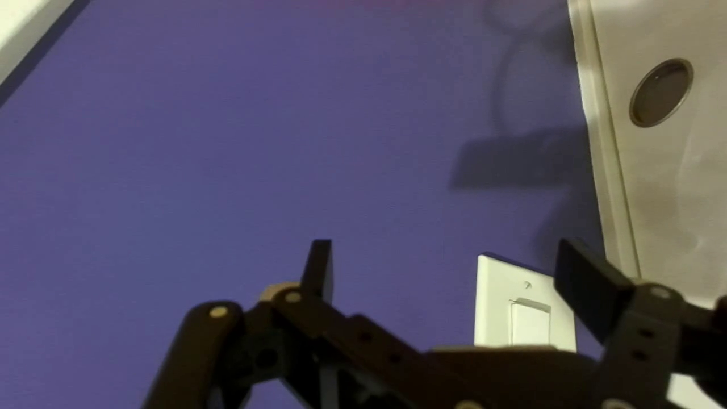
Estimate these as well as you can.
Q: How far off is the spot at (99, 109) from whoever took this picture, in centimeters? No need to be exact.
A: 28 centimeters
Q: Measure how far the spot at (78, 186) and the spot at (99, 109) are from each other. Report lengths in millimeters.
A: 57 millimeters
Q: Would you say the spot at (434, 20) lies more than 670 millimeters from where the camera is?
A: no
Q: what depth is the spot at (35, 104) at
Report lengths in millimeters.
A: 268 millimeters
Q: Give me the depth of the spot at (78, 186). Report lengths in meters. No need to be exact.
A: 0.26 meters
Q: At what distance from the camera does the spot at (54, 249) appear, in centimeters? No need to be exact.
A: 24 centimeters
